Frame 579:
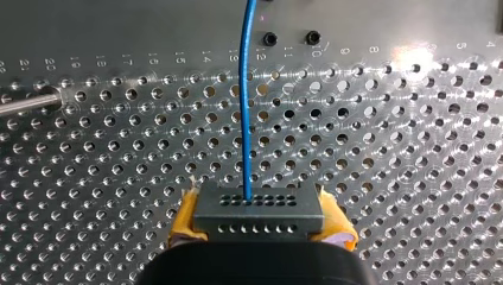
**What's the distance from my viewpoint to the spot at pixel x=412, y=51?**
Roughly 25 centimeters.

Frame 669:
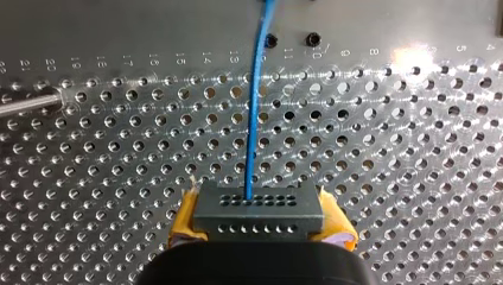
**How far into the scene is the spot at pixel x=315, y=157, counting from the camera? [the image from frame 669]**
The spot at pixel x=315, y=157 sits about 28 centimeters away.

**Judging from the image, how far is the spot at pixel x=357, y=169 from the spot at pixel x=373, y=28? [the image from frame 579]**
About 10 centimeters.

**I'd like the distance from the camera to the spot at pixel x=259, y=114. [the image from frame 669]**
The spot at pixel x=259, y=114 sits about 27 centimeters away.

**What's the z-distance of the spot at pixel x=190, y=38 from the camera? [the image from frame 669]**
Looks like 26 centimeters.

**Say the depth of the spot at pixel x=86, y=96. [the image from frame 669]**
Close to 28 centimeters.

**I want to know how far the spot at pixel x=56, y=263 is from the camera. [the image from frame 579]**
It's roughly 32 centimeters from the lens.

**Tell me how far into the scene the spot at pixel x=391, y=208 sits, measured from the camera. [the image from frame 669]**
Looks like 29 centimeters.

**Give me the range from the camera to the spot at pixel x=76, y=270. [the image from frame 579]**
Close to 32 centimeters.

